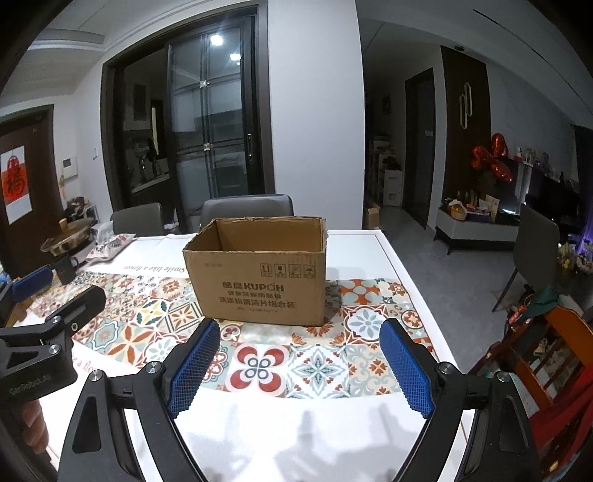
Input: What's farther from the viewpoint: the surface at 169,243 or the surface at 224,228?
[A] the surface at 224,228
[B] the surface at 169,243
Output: [B]
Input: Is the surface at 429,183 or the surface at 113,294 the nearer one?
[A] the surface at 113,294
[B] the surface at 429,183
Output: [A]
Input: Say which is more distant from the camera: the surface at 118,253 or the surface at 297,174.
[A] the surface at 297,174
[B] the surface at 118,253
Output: [A]
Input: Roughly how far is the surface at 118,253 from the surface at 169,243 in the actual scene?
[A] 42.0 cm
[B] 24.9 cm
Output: [B]
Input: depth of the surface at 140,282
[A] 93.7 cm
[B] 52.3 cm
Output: [B]
